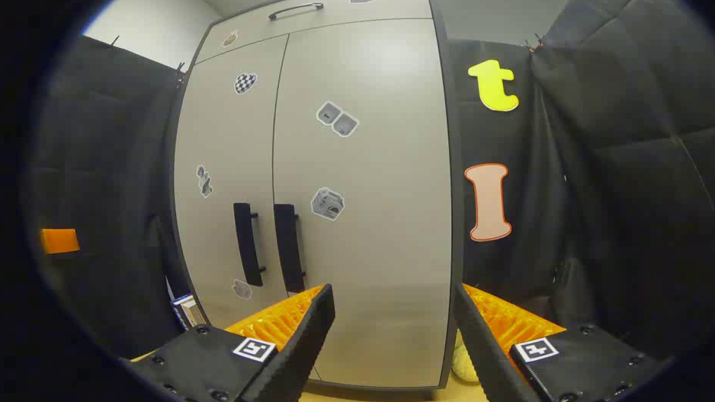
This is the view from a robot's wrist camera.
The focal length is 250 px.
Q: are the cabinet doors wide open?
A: no, the cabinet doors are shut.
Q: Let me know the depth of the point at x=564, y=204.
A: 675 mm
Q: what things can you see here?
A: there's a tall beige cabinet with stickers and dark handles, black sheets hanging on both sides, a yellow letter t, a pinkish letter i, an orange square and a gripper with orange fingers.
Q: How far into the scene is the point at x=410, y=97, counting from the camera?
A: 300 mm
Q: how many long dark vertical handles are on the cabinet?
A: two handles
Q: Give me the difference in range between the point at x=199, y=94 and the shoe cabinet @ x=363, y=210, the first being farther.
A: 57 mm
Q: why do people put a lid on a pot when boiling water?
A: a lid keeps the heat in so the water boils faster.
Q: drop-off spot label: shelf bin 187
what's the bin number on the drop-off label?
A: the label says bin 187.
